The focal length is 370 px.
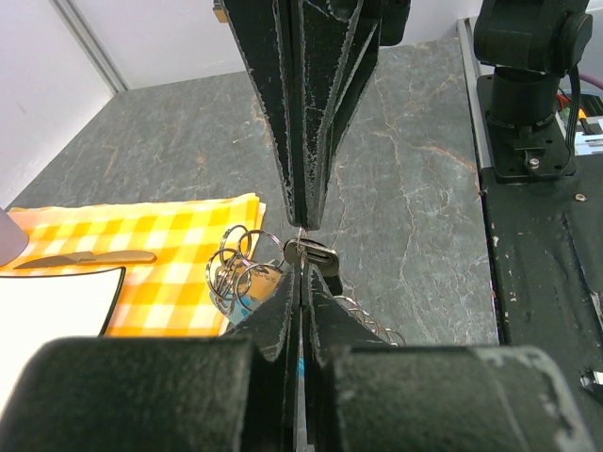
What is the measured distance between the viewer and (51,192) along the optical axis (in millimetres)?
585

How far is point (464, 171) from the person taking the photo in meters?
0.39

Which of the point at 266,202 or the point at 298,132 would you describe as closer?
the point at 298,132

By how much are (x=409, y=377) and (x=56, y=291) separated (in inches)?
18.53

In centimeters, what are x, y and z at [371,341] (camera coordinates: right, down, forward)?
(1.4, 2.4, 7.8)

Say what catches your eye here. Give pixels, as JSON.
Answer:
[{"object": "chain", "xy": [367, 320]}]

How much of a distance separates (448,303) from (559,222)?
4.99 inches

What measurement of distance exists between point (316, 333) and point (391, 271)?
26.3 cm

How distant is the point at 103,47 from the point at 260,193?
1.976 feet

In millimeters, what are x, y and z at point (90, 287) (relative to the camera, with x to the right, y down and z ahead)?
(-229, 64, 389)

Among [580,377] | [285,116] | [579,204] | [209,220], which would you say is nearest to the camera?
[285,116]

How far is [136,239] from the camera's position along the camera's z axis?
1.464 feet

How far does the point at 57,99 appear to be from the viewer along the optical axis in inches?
27.93

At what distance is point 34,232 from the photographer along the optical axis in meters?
0.51

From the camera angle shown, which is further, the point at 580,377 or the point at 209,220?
the point at 209,220

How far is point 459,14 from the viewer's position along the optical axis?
0.61 metres

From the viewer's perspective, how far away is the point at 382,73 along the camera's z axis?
1.877 ft

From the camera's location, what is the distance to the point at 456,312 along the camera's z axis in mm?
295
